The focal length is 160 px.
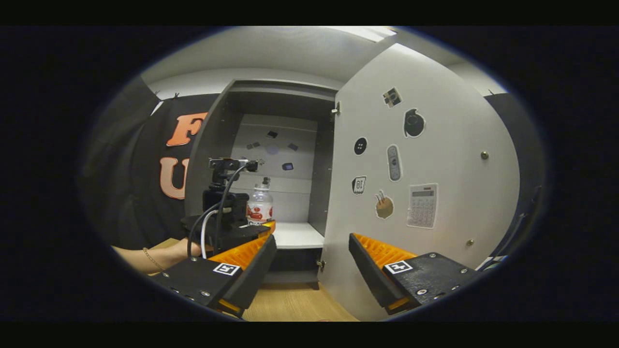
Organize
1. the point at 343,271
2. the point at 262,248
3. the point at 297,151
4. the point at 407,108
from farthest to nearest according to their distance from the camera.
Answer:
the point at 297,151 → the point at 343,271 → the point at 407,108 → the point at 262,248

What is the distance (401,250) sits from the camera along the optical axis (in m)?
0.091

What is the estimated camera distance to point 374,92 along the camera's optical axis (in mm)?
239

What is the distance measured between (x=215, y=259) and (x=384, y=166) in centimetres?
24.1

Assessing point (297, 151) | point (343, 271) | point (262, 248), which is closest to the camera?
point (262, 248)

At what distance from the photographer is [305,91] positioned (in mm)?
453

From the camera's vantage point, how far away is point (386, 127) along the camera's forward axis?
21.2 centimetres

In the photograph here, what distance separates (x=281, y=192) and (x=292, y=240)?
29.8cm

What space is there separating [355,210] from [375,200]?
6.1cm

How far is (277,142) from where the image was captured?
691 millimetres

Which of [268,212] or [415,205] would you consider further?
[268,212]

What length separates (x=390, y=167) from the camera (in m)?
0.201

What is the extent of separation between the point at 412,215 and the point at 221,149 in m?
0.592

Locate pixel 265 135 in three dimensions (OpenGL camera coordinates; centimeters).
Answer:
(-21.2, 22.7, -68.1)

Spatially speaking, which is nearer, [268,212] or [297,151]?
[268,212]

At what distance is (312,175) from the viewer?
70.0 cm

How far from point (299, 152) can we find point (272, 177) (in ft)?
0.613

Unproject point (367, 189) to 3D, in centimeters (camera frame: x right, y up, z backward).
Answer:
(9.9, -2.2, -24.9)

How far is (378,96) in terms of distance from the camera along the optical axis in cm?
22.8

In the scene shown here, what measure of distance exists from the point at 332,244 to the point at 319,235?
0.434ft

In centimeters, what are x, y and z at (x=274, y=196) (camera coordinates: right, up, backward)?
(-15.6, -9.6, -66.4)

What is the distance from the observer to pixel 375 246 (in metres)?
0.110

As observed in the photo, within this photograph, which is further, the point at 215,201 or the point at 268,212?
the point at 268,212
